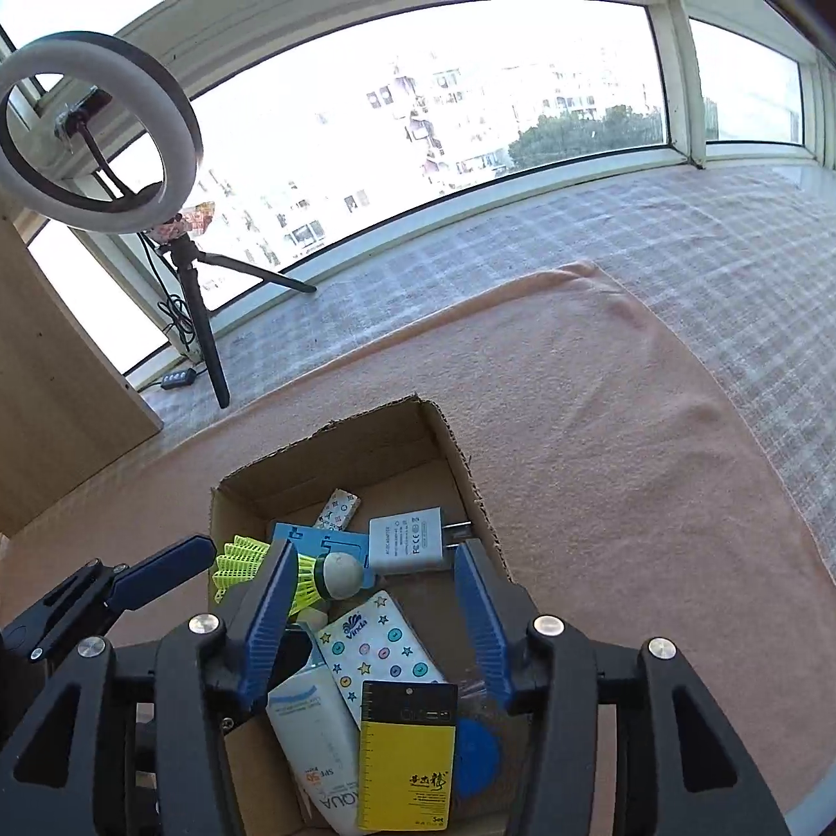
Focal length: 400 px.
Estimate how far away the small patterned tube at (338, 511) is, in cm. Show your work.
Actual size ~ 3.0 cm
Opposite edges: (328, 529), (349, 492)
Size in the image = sqrt((349 - 328)**2 + (529 - 492)**2) = 43 px
Distance = focal length * actual size / size in the image = 400 * 3.0 / 43 = 27.9 cm
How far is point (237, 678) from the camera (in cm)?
6.6
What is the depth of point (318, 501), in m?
0.30
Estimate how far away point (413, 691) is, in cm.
17.5
